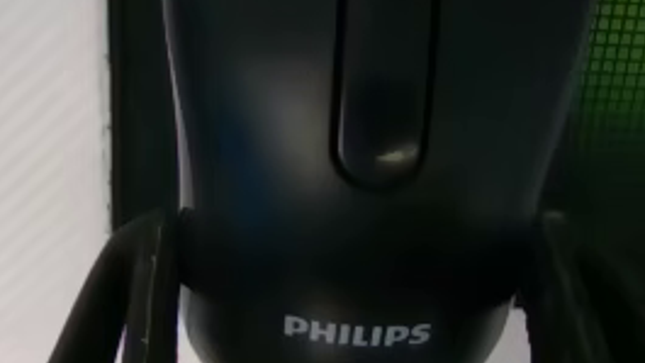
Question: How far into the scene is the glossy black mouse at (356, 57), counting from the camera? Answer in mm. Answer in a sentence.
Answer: Looking through the camera, the glossy black mouse at (356, 57) is about 97 mm away.

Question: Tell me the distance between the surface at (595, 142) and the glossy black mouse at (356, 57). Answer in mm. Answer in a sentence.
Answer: The segment joining the surface at (595, 142) and the glossy black mouse at (356, 57) has a length of 152 mm.

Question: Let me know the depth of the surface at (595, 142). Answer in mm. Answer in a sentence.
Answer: The distance from the camera to the surface at (595, 142) comes out to 230 mm.

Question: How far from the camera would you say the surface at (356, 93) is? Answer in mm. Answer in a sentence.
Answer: The depth at the surface at (356, 93) is 98 mm.

